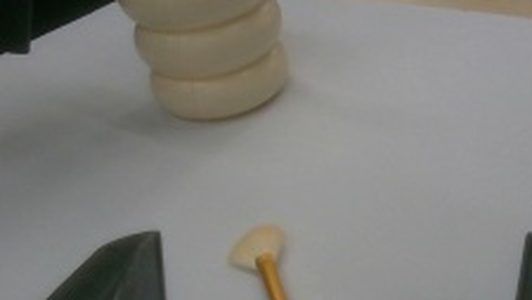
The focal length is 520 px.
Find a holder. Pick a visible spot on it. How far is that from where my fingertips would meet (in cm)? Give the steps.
Where the fingertips would meet: pixel (332, 256), depth ≈ 11.2 cm
Holder: pixel (202, 34), depth ≈ 31.8 cm
Forward = object depth - fingertip depth = 31.8 - 11.2 = 20.6 cm
Right of the fingertips ≈ -6.4 cm
Down from the fingertips ≈ -12.6 cm
Total distance = √(forward² + right² + down²) = √(20.6² + (-6.4)² + (-12.6)²) = 25.0 cm
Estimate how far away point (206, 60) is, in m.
0.327
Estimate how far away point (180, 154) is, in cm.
33.6
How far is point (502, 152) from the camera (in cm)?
28.7
